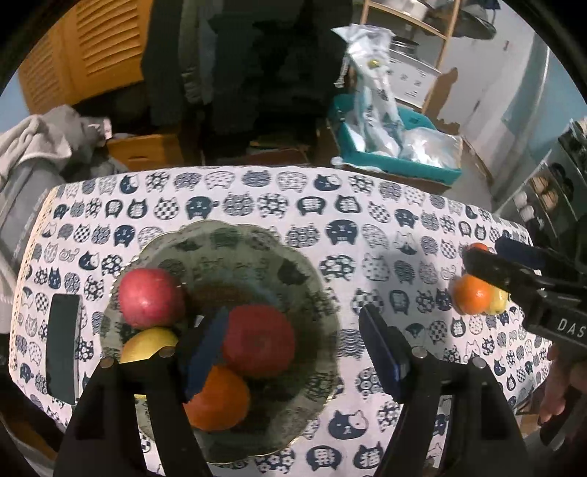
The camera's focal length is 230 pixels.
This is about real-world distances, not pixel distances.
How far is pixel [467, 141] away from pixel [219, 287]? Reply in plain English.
The distance of pixel [467, 141] from pixel [219, 287] is about 205.9 cm.
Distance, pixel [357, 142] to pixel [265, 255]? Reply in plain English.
Taking depth into account, pixel [357, 142] and pixel [265, 255] are 38.1 cm apart.
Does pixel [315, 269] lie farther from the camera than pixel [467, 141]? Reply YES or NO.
NO
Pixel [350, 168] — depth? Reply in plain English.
The z-distance from the camera to pixel [350, 168] is 45.3 cm.
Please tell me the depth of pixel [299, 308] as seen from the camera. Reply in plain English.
The depth of pixel [299, 308] is 23.8 cm.
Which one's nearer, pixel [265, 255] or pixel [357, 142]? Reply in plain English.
Between pixel [265, 255] and pixel [357, 142], the lens is nearest to pixel [265, 255].
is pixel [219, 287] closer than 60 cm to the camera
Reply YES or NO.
YES
